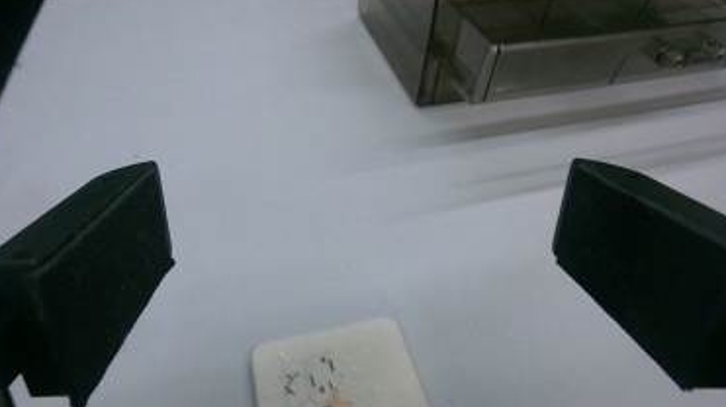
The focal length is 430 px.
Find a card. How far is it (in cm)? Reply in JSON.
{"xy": [343, 376], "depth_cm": 15.6}
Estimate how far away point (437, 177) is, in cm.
22.7
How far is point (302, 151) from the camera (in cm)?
24.1
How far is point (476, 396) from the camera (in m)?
0.152
